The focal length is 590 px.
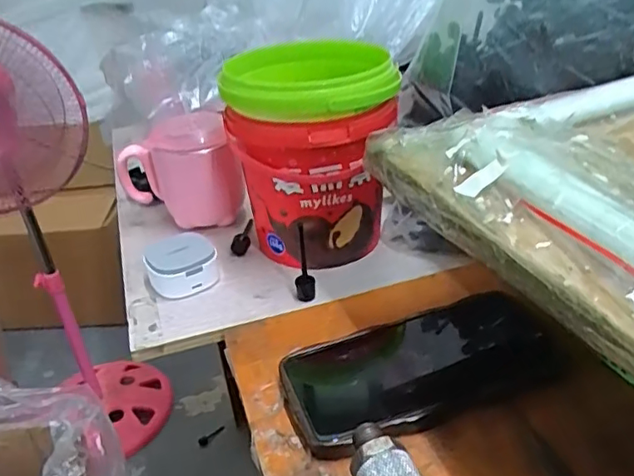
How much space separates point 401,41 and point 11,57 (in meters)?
0.649

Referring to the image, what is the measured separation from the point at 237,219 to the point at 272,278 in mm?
93

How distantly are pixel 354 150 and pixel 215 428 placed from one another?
38.86 inches

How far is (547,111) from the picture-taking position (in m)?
0.319

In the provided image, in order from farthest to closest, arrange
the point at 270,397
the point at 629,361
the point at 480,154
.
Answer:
1. the point at 270,397
2. the point at 480,154
3. the point at 629,361

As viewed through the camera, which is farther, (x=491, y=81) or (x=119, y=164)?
(x=119, y=164)

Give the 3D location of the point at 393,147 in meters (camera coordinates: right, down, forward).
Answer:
(0.043, -0.051, 0.334)

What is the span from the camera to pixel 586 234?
0.223m

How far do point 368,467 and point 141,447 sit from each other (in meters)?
1.129

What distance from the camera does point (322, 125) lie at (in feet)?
1.330

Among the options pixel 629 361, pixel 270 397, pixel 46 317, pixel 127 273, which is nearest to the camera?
pixel 629 361

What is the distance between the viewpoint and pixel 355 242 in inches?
18.66

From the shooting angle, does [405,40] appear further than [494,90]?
Yes

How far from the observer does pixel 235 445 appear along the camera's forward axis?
1.220m

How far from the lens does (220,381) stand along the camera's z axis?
4.411 ft

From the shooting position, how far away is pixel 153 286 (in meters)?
0.463

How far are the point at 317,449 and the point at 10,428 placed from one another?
55.0 cm

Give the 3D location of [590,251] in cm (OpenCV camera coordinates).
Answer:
(10.1, 0.5, 21.8)

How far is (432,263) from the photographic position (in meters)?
0.480

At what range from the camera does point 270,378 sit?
372 mm

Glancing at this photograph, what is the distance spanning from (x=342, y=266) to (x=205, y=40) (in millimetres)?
342

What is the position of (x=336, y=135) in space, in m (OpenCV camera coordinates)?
(0.014, -0.072, 0.412)

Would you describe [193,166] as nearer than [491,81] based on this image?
No
